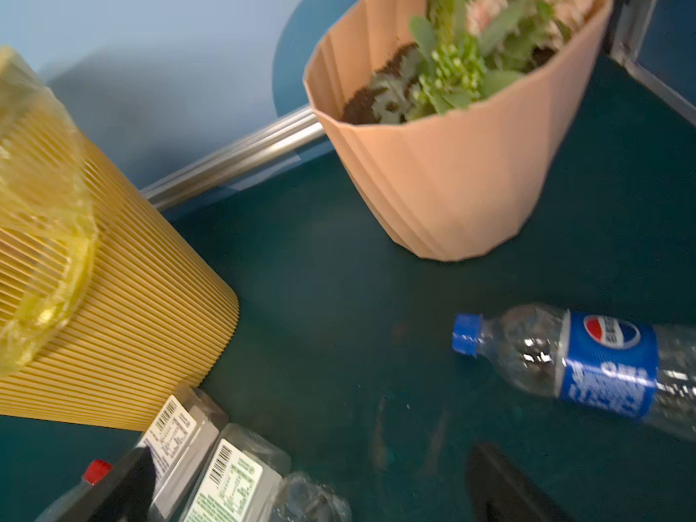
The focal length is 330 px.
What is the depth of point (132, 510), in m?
0.087
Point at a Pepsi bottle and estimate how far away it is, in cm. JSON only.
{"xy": [676, 377], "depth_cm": 18.7}
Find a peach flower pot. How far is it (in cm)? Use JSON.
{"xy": [449, 176], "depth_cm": 22.5}
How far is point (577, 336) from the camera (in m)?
0.214
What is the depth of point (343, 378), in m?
0.329
